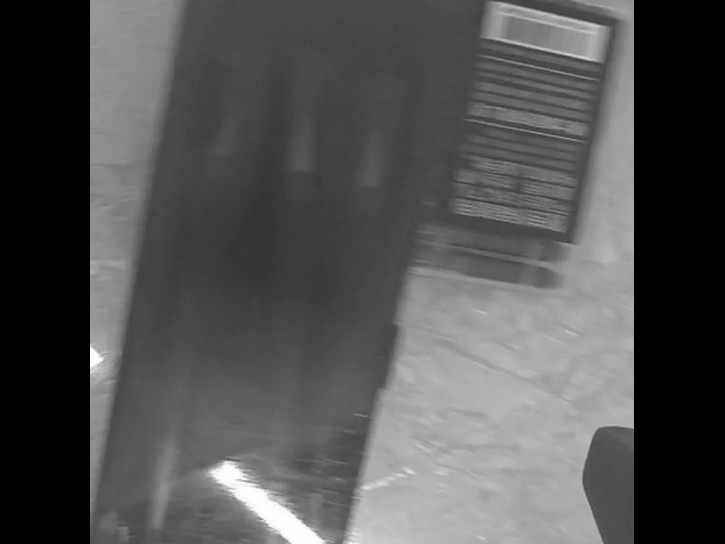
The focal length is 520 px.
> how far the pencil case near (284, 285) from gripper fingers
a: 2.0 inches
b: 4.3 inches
a
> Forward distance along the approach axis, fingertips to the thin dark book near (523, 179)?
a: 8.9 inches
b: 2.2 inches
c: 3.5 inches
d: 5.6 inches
c
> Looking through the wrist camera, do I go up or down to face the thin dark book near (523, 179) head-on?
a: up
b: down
a
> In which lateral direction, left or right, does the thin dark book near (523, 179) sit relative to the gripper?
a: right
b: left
a
